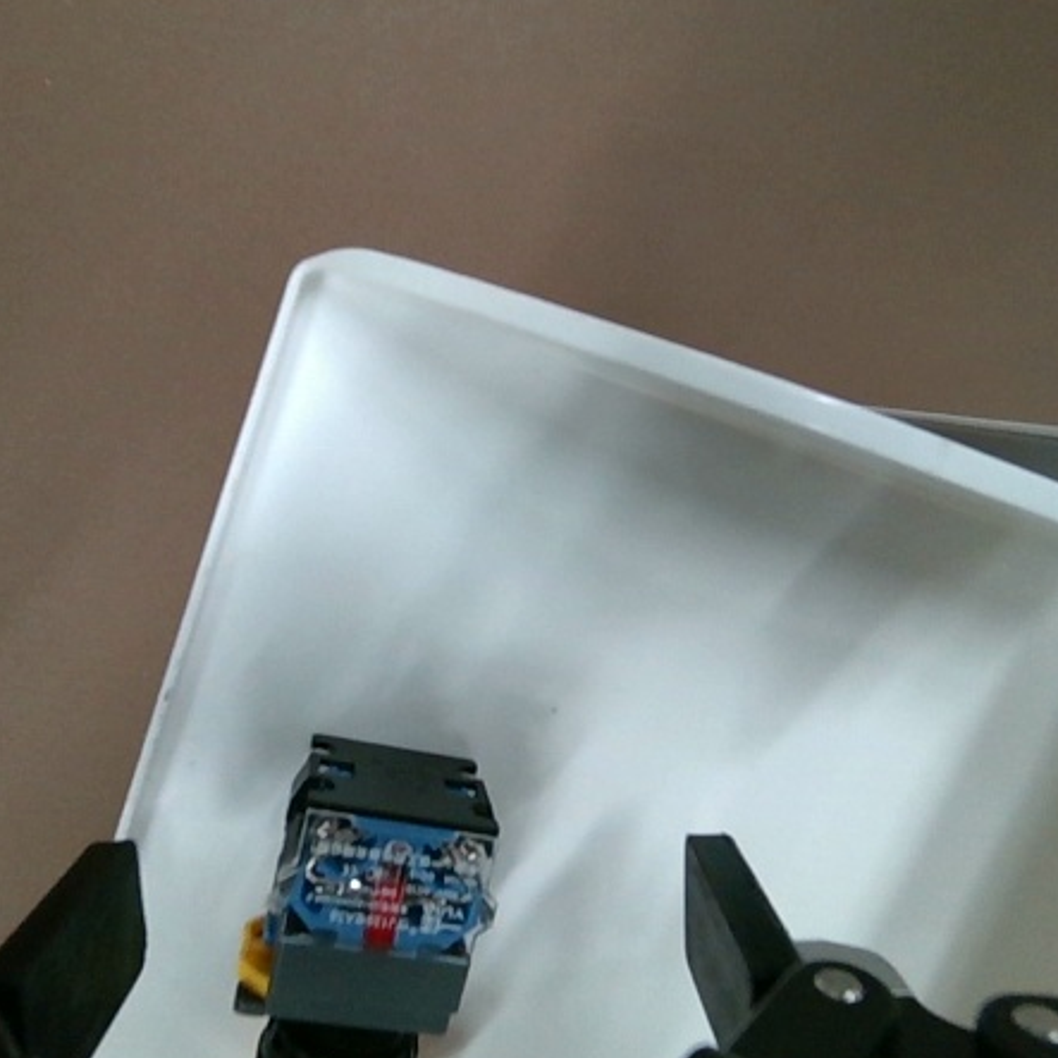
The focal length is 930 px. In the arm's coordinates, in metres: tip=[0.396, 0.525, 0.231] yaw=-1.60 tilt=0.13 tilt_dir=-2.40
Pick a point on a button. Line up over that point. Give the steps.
Button: pixel (383, 882)
Going straight down, the gripper lands at: (413, 853)
Offset right in the image ≈ -0.005 m
Offset up in the image ≈ 0.003 m
Image right, in the arm's axes = (cos(yaw), sin(yaw)) = (cos(-1.60), sin(-1.60)) = (-0.029, -1.000)
Image up, in the arm's axes = (-sin(yaw), cos(yaw)) = (1.000, -0.029)
Move = offset right * image right + offset up * image up = -0.005 * (-0.029, -1.000) + 0.003 * (1.000, -0.029) = (0.003, 0.005) m
Goal = tip + move = (0.396, 0.525) + (0.003, 0.005) = (0.399, 0.530) m
Distance to move = sqrt(0.003^2 + 0.005^2) = 0.006 m
Lined up already (within 0.02 m)? 0.006 < 0.02, so yes
